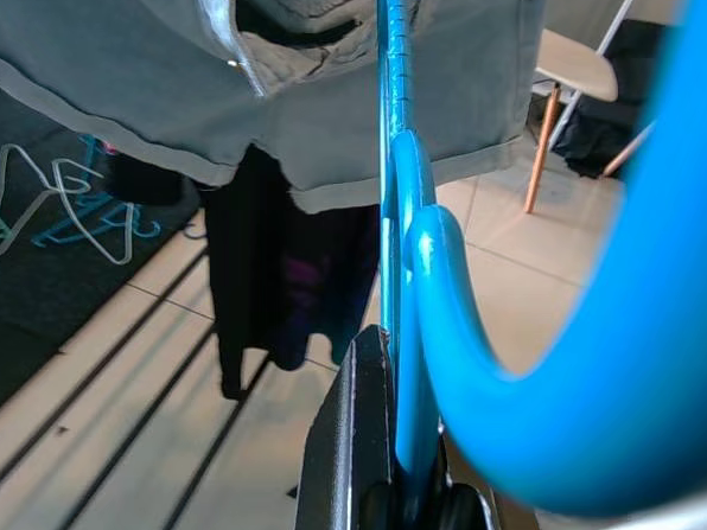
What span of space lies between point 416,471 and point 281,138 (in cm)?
32.6

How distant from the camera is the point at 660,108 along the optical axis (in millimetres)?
49

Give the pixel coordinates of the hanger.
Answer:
(397, 280)

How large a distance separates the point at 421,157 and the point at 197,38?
196 mm

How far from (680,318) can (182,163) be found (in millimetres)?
354

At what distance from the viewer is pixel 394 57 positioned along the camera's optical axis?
0.12 m

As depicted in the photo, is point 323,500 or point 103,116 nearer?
point 323,500

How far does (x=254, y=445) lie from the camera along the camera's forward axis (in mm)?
827

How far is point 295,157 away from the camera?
1.224ft

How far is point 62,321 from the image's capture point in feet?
2.96

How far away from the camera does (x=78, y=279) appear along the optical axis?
0.96 metres

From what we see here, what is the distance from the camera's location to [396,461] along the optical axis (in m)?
0.07

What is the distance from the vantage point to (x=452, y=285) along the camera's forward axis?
0.06m

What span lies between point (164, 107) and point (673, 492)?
0.34 meters

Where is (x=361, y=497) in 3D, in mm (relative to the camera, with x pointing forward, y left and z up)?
(61, -1, -30)

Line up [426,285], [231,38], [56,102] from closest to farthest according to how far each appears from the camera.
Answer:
[426,285]
[231,38]
[56,102]

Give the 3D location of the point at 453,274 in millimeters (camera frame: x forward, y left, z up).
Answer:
(61, -13, -1)

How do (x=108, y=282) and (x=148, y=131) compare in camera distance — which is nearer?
(x=148, y=131)
